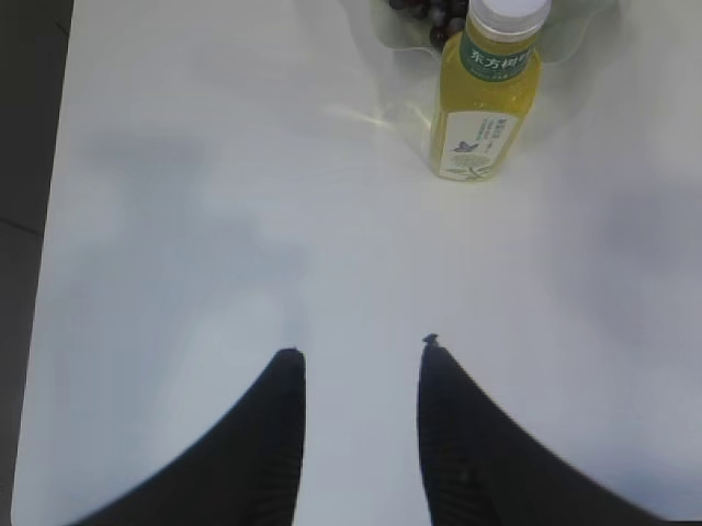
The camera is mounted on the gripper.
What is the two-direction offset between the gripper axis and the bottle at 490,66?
7.5 cm to the right, 5.7 cm up

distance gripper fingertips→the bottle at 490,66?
24.2 cm

